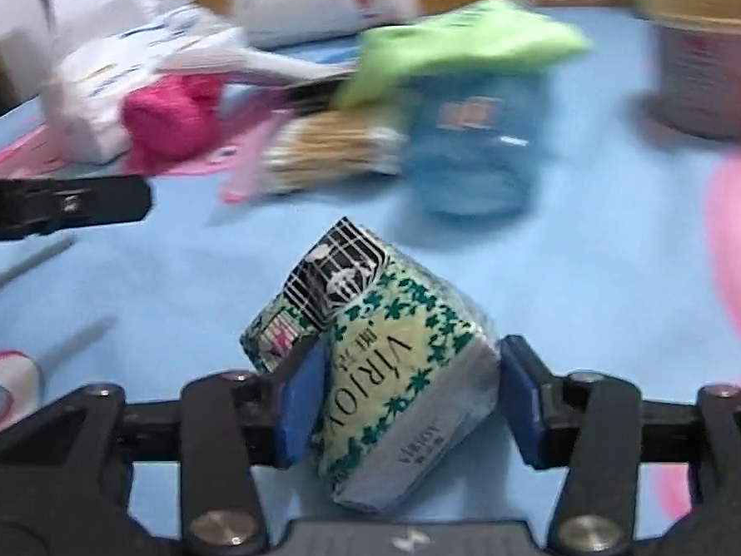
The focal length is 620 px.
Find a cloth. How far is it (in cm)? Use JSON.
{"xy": [494, 34], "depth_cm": 26.7}
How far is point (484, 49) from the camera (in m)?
0.261
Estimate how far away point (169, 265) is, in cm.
27.0
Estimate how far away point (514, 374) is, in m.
0.115
